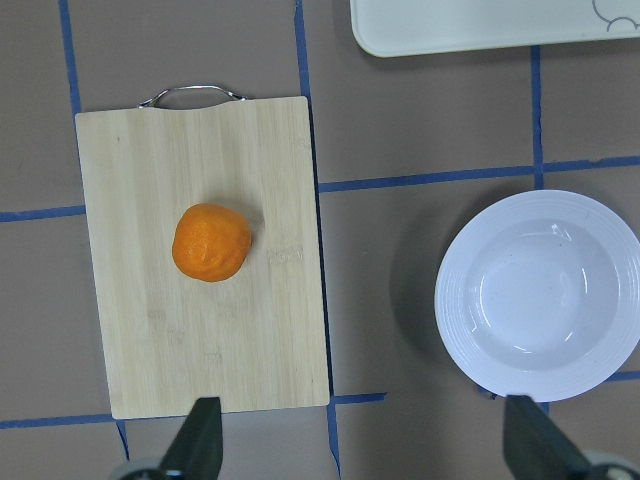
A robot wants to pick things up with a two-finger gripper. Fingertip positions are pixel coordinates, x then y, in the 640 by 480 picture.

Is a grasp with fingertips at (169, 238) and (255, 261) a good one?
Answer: Yes

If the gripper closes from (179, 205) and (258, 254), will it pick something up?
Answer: Yes

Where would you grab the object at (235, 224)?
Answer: [[192, 198], [233, 282]]

